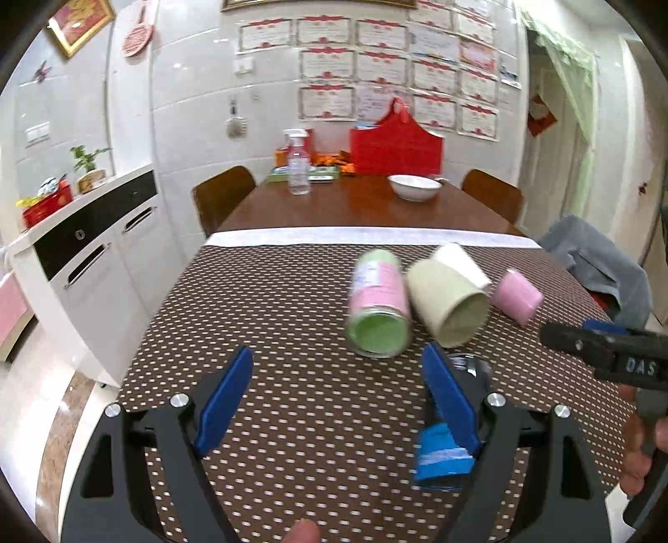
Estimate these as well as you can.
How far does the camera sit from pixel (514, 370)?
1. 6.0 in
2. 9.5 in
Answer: 2
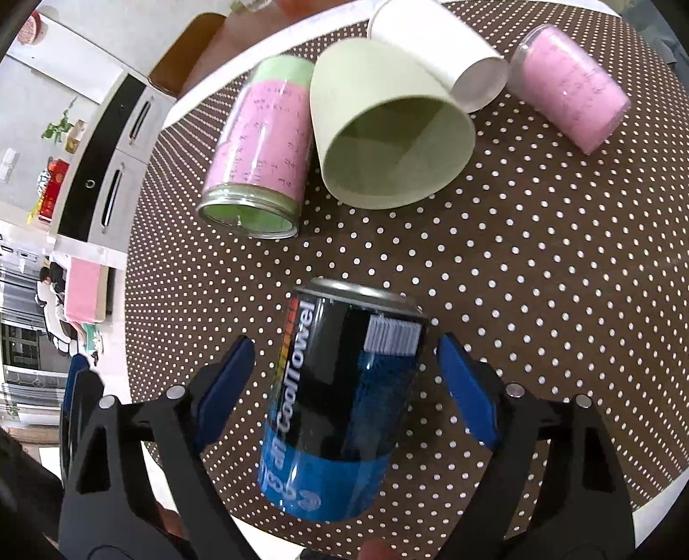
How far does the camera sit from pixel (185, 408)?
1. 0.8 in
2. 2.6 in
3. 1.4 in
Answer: 2
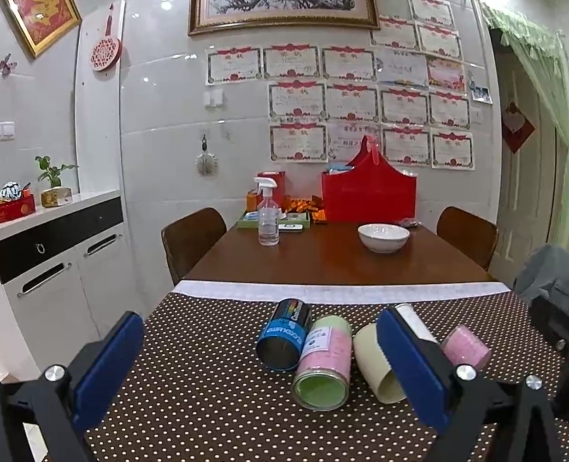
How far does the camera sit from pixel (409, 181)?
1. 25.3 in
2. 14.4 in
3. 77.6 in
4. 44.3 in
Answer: 4
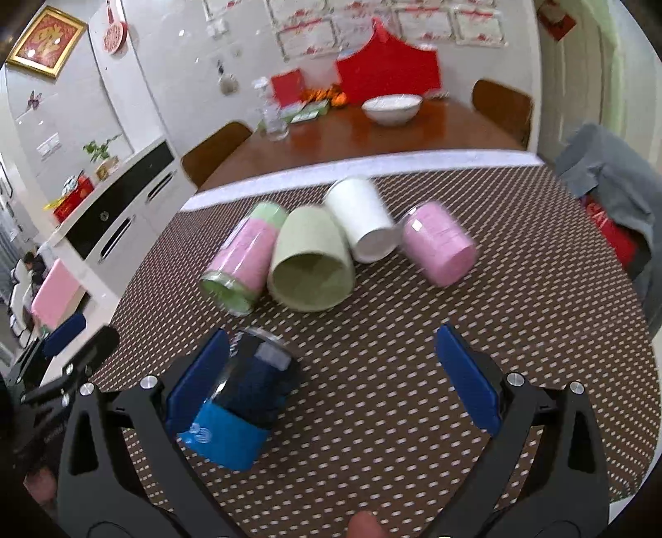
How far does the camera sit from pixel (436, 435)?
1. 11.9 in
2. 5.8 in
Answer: 2
